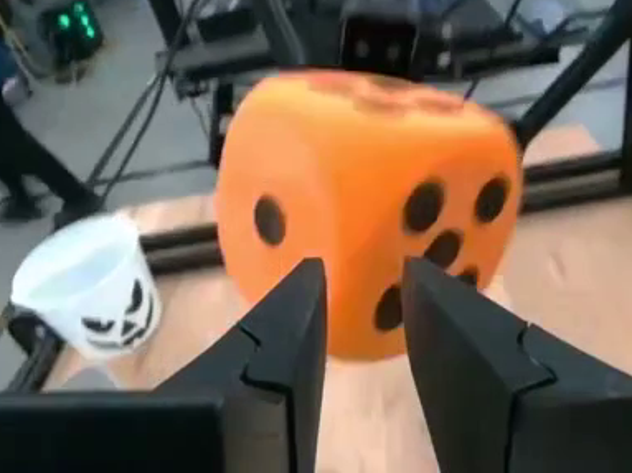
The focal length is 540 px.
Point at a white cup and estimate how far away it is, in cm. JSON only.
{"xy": [86, 309], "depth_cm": 55.4}
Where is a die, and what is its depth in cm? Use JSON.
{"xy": [368, 175], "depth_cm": 15.1}
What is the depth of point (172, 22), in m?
1.021
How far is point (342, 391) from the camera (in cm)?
51.7
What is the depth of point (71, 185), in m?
2.475
